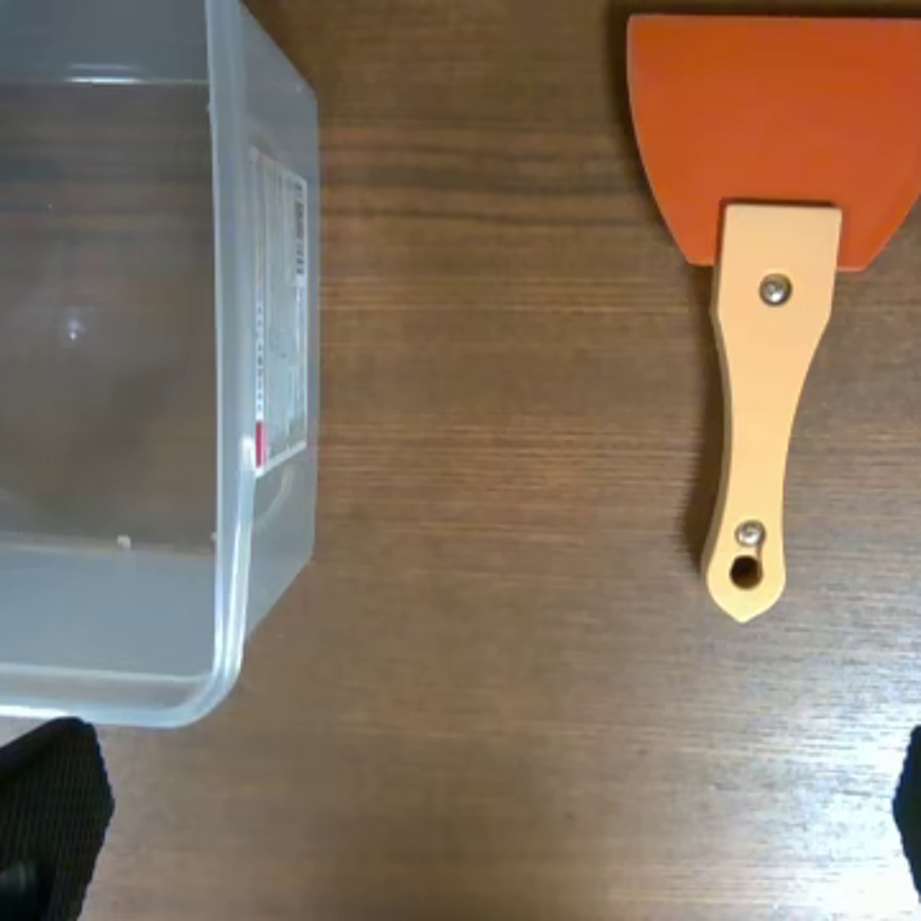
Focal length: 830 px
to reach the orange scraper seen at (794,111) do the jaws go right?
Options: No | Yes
Yes
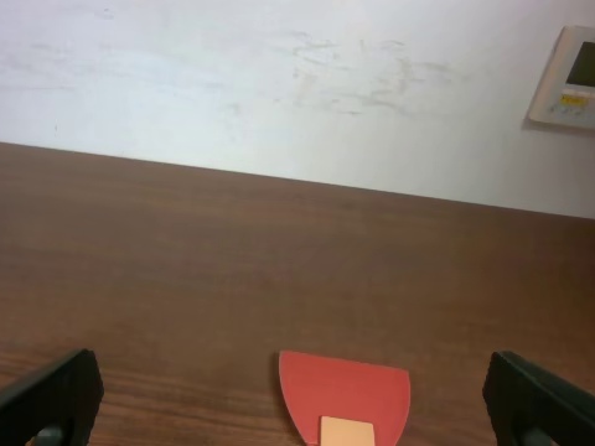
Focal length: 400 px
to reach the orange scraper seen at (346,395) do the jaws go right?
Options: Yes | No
Yes
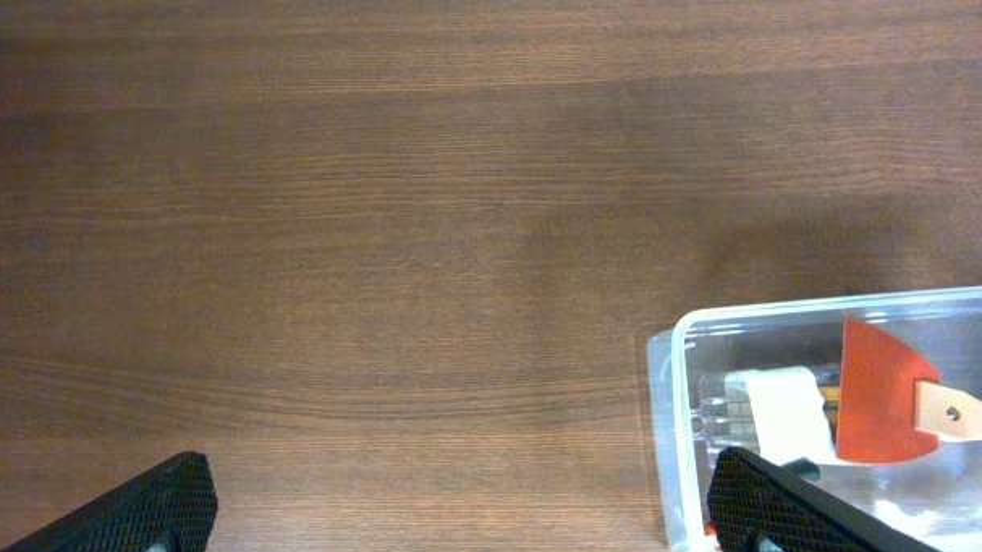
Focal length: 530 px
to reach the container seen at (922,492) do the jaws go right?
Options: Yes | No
Yes
